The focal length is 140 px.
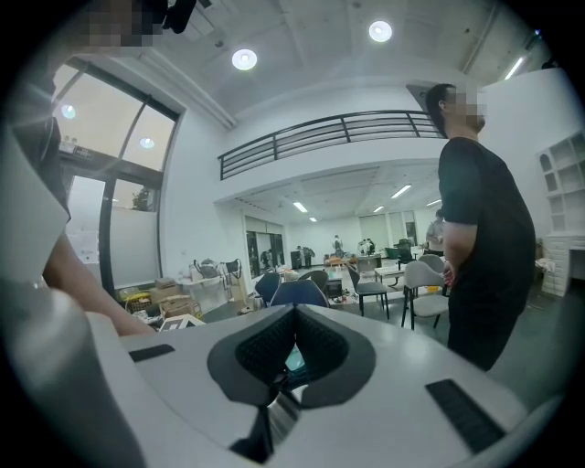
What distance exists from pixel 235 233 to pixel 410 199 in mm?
7178

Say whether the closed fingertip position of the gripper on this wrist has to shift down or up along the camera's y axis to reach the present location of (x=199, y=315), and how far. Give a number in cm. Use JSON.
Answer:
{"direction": "down", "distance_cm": 116.4}

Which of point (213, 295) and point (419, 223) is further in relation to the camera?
point (419, 223)

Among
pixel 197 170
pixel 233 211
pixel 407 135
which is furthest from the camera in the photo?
pixel 233 211

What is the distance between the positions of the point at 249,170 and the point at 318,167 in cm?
155.1

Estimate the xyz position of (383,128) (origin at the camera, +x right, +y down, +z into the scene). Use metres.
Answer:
(1.936, -2.317, 2.223)

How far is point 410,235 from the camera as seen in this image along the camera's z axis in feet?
19.236

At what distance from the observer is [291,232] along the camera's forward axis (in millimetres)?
7097

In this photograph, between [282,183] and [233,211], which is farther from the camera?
[233,211]

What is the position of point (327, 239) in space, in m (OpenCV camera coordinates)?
(1.658, 0.200, 6.602)

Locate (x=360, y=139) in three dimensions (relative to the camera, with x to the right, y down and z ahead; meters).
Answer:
(1.395, -2.011, 2.376)

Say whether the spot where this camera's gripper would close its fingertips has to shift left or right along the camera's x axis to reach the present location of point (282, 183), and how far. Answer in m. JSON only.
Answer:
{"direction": "left", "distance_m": 0.218}

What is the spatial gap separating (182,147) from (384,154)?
4.209 m

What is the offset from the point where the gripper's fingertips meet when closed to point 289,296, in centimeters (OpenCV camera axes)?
(-2.9, 46.2, 101.0)

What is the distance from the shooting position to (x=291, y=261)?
6788 millimetres

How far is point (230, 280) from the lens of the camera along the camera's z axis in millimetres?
2910

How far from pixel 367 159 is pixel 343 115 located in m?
1.374

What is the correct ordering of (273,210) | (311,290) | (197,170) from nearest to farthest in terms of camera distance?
(311,290)
(197,170)
(273,210)

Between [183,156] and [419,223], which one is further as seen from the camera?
[419,223]

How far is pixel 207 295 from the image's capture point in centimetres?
250.2

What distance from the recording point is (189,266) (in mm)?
2029

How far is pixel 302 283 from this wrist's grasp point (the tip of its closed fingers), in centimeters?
111.5

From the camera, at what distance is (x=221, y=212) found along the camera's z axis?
347.7 cm

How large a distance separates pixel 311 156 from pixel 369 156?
110.0cm

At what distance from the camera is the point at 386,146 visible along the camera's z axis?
2.048 m

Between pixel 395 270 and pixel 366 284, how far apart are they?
2.810 ft

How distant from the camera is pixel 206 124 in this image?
283.1cm
